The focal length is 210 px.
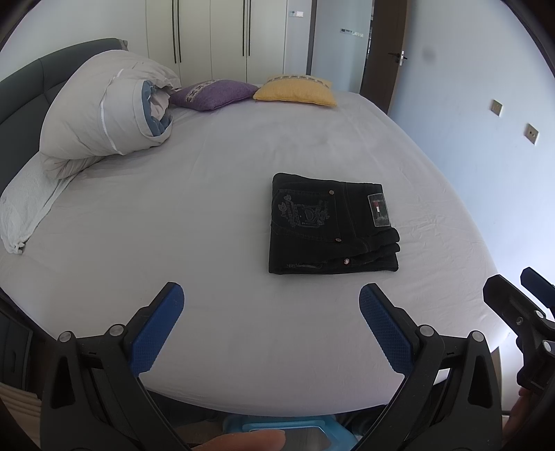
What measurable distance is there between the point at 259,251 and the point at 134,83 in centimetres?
62.6

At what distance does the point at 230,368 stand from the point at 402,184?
630 millimetres

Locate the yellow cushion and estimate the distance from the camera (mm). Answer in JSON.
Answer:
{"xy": [295, 92], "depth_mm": 975}

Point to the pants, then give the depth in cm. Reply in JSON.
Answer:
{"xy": [331, 226], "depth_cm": 41.2}

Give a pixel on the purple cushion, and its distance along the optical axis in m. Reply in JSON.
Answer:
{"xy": [213, 94], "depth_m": 0.885}

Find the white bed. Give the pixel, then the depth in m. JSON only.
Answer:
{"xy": [215, 194], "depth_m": 0.508}

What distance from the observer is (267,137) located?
708mm

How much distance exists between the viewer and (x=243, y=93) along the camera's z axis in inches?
39.07

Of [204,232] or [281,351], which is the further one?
[204,232]

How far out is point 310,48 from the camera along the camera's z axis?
2067mm

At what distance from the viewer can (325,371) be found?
0.25m

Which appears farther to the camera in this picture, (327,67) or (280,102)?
(327,67)

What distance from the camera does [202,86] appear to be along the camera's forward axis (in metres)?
0.92

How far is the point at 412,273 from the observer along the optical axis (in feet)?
1.19

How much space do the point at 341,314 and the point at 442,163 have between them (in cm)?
172.3

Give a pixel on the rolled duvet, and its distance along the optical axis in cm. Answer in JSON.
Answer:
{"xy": [104, 111], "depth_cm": 43.8}

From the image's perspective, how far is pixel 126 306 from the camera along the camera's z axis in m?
0.31

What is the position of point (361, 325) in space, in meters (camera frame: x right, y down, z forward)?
(0.147, 0.160, 0.302)

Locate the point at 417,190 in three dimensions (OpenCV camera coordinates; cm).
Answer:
(43.6, -10.8, 53.0)

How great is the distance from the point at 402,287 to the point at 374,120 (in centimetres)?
87.8

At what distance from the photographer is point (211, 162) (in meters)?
0.60
